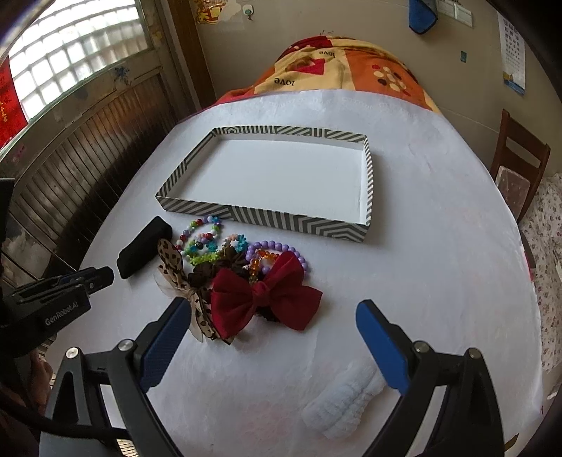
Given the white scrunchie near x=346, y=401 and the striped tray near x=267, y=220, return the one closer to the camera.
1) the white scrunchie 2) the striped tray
1) the white scrunchie
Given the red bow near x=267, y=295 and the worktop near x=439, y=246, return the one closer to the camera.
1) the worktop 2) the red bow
2) the red bow
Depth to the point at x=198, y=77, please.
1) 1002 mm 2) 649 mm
2) 649 mm
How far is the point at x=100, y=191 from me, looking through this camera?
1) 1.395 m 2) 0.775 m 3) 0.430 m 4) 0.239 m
3) 0.430 m
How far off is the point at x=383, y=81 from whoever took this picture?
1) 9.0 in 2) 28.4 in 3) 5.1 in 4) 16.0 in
4) 16.0 in
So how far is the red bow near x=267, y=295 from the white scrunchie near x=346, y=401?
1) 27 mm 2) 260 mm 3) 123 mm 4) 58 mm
3) 123 mm
